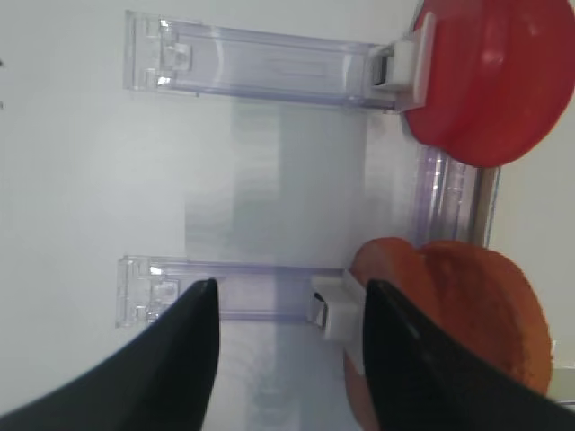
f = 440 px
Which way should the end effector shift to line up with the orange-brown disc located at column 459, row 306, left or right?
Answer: right
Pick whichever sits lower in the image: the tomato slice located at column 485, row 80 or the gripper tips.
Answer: The gripper tips
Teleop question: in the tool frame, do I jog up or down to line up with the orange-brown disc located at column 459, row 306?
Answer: down
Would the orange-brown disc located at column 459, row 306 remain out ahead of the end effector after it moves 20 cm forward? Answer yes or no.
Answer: No
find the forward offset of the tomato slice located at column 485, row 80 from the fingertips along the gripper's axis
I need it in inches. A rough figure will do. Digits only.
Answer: 3
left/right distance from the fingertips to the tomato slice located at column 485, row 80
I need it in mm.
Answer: right 82
